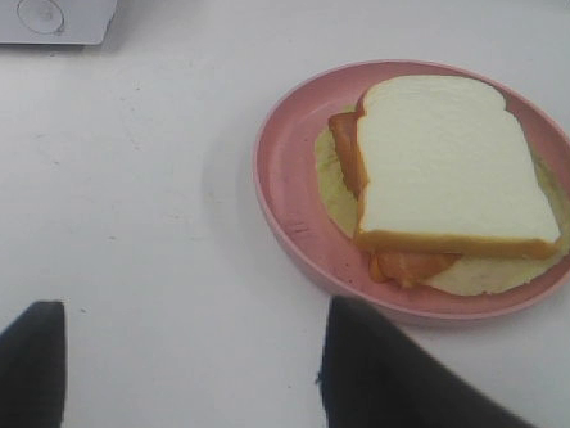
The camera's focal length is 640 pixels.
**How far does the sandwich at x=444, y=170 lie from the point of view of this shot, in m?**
The depth is 0.380m.

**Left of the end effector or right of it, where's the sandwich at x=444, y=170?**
I'm going with right.

